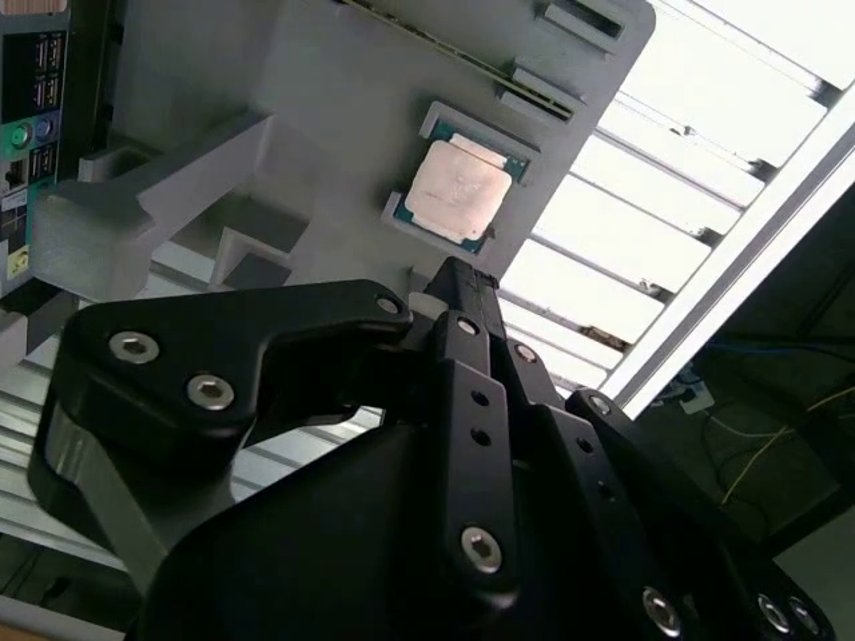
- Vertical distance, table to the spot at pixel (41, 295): 29 millimetres.
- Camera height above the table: 269 millimetres.
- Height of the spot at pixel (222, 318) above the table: 198 millimetres.
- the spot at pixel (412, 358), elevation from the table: 179 millimetres.
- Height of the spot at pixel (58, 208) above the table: 138 millimetres.
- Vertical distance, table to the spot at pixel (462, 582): 236 millimetres.
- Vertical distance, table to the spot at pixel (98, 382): 220 millimetres.
